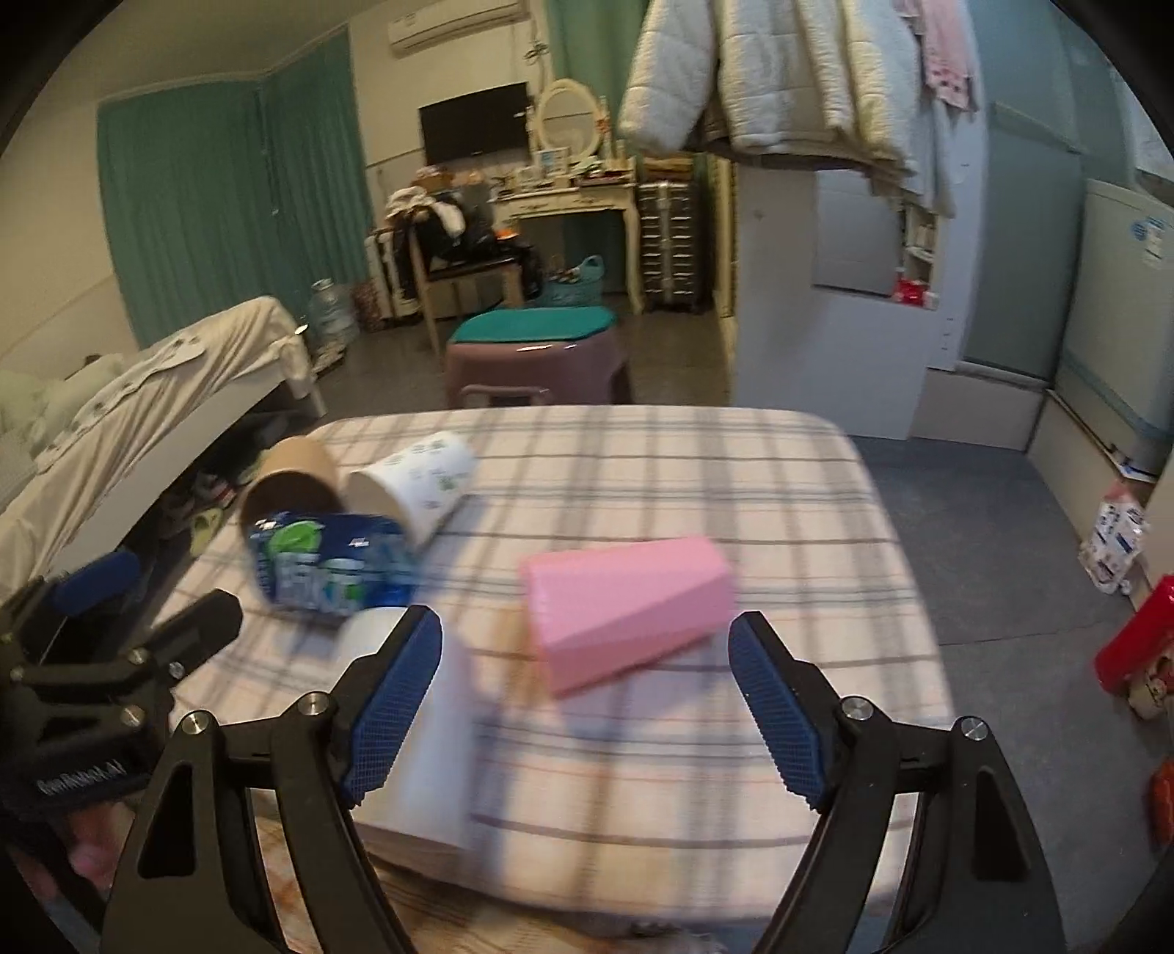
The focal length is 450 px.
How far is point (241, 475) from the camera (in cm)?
138.2
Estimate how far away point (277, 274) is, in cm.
269.3
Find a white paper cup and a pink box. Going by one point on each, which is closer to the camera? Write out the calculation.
White paper cup: at (417, 485), depth ≈ 27.6 cm
Pink box: at (609, 610), depth ≈ 18.8 cm
Depths: 18.8 < 27.6
Closer: pink box
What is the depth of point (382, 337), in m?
2.52
